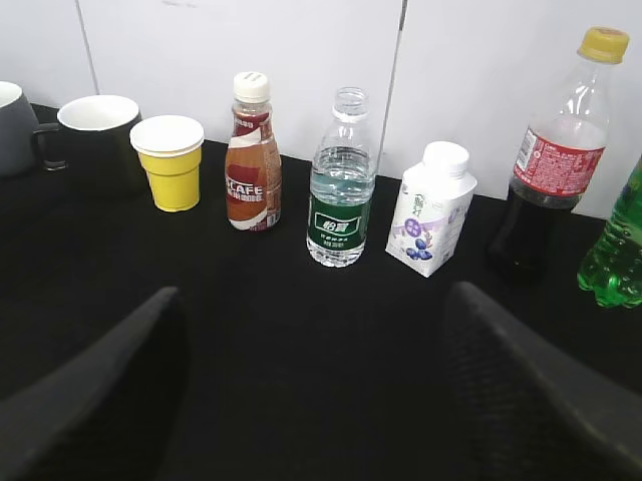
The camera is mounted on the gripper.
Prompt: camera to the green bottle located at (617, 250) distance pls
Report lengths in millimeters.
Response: About 431 mm

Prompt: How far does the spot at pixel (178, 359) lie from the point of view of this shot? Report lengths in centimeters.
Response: About 10.5 cm

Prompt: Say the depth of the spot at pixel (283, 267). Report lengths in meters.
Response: About 0.465 m

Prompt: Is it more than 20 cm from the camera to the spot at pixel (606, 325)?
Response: Yep

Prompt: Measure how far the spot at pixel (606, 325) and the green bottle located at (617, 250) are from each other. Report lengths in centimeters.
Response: About 6.7 cm

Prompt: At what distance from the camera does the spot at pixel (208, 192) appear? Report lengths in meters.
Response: About 0.553 m

